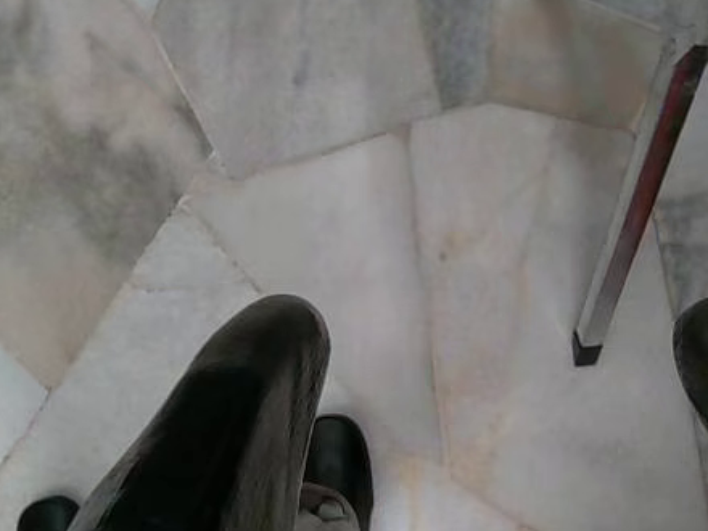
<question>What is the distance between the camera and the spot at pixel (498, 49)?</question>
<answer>667 mm</answer>
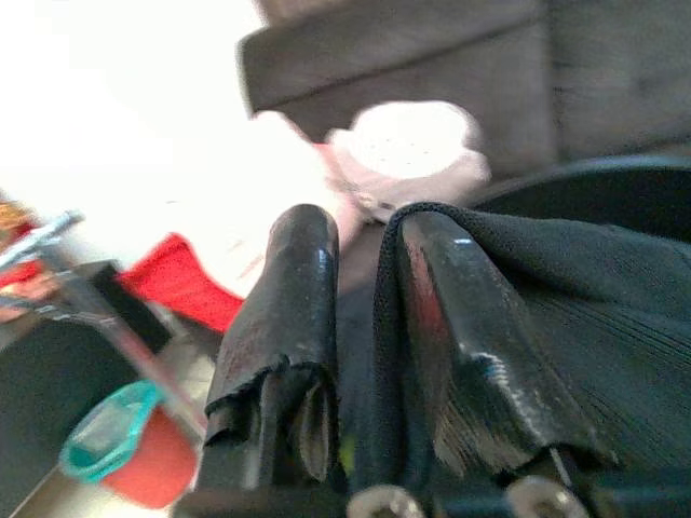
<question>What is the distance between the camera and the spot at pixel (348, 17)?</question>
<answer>859 mm</answer>
